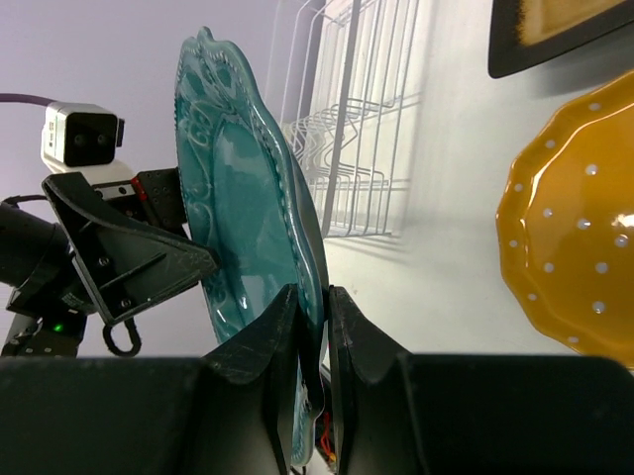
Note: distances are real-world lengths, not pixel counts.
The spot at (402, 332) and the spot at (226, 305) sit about 11.6 inches from each other.
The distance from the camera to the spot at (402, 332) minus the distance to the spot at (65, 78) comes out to -7.5 inches.
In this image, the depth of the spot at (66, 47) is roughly 25.7 inches.
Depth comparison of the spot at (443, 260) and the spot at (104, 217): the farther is the spot at (443, 260).
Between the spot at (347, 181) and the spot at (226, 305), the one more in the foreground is the spot at (226, 305).
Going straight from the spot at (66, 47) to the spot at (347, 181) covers 20.7 inches.
